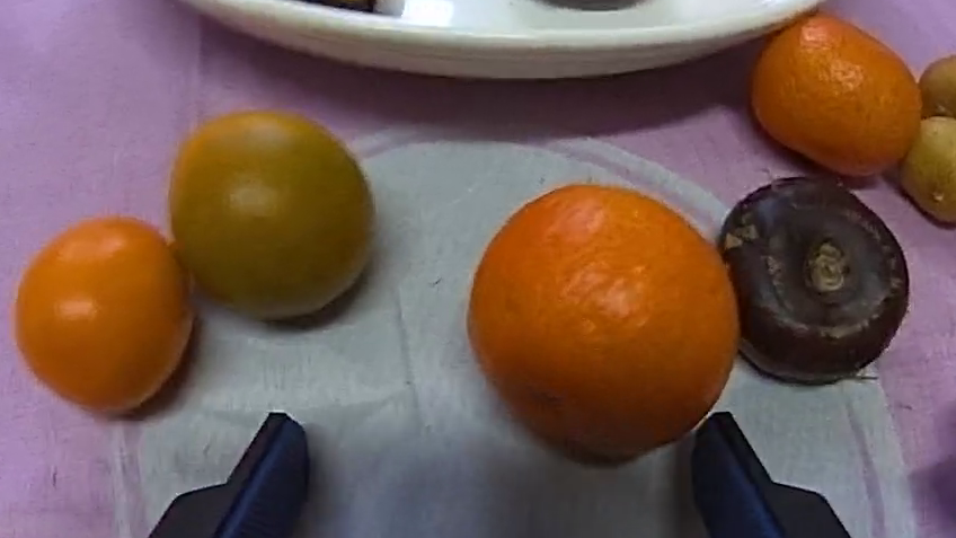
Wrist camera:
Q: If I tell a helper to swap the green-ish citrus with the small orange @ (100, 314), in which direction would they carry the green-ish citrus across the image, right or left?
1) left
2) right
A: 1
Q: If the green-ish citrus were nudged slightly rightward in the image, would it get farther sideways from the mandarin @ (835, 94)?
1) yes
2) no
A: 2
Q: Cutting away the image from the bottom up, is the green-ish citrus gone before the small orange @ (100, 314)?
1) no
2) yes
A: 1
